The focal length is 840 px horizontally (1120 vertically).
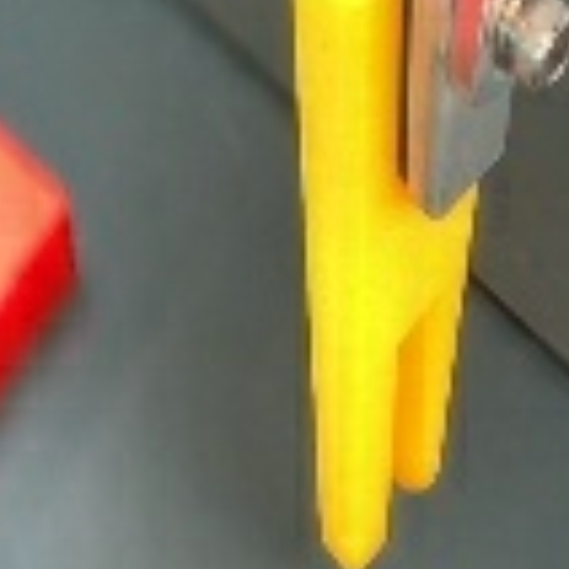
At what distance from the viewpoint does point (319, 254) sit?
0.166m

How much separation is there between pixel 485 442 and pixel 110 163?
7.57 inches

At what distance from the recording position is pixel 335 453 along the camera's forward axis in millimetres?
211

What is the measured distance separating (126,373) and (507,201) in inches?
6.94

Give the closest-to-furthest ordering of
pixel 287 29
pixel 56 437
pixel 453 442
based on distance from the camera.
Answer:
pixel 56 437, pixel 453 442, pixel 287 29

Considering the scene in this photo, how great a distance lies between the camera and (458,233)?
0.606ft

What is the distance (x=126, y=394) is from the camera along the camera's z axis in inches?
13.84

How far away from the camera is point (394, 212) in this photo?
16.1 centimetres

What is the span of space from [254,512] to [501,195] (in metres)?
0.152

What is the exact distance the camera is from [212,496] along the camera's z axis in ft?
1.128

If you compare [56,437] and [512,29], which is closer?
[512,29]

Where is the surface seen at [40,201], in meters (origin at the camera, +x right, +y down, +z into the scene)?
(-0.089, -0.023, 0.318)

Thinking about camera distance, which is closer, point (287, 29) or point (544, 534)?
point (544, 534)

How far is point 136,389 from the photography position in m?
0.353

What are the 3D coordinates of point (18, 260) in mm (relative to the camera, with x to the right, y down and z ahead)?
(-94, -6, 309)

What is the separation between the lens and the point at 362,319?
17.7 cm

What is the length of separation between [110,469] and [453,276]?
0.191 metres

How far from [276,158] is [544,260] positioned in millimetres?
129

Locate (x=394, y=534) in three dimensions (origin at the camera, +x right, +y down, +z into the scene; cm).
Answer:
(4.7, 7.9, 35.1)

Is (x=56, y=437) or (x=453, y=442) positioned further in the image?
(x=453, y=442)

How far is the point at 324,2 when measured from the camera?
12.2 centimetres

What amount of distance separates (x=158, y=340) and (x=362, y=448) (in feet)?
0.552

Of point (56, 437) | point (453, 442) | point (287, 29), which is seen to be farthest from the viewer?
point (287, 29)
